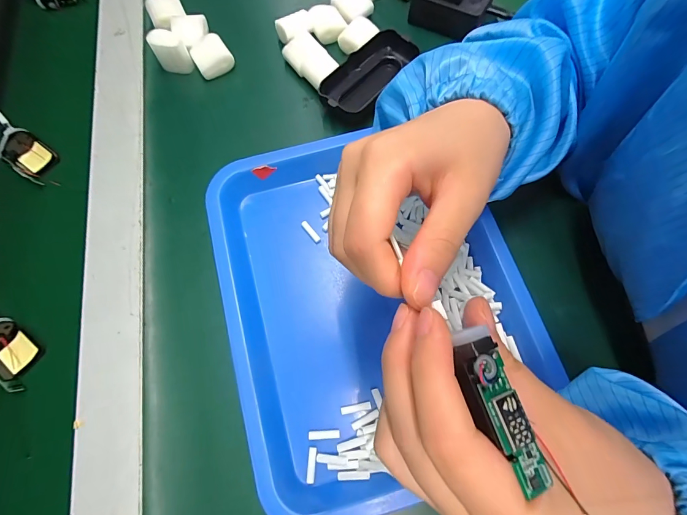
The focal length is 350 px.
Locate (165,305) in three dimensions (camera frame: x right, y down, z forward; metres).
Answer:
(-0.150, 0.041, 0.295)

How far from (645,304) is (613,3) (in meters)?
0.199

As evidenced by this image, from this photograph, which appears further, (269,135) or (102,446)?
(269,135)

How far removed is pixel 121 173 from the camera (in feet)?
1.086

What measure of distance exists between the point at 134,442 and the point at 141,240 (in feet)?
0.534

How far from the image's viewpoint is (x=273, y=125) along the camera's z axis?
367 millimetres

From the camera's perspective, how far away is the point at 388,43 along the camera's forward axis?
0.363 meters

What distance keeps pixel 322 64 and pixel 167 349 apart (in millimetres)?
306

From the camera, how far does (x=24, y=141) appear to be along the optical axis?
34.6 cm

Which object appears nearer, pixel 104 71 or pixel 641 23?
pixel 641 23

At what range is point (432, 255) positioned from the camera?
0.445 feet

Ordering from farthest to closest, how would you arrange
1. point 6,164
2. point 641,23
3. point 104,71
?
point 104,71, point 6,164, point 641,23

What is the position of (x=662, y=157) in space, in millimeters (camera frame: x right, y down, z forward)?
(175, -55, 193)

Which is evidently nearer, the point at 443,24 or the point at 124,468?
the point at 124,468

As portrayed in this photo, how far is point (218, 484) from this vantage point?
257 mm

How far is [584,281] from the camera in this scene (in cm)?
29.5

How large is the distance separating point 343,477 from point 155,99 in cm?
38.8

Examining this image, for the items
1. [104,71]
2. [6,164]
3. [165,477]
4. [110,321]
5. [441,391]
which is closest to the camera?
[441,391]

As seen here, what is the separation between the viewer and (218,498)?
25.2 centimetres

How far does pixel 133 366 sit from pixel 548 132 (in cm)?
32.8

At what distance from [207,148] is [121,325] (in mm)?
185

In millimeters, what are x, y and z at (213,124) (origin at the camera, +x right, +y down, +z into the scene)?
(-135, -138, 364)

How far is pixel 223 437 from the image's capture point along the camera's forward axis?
274mm
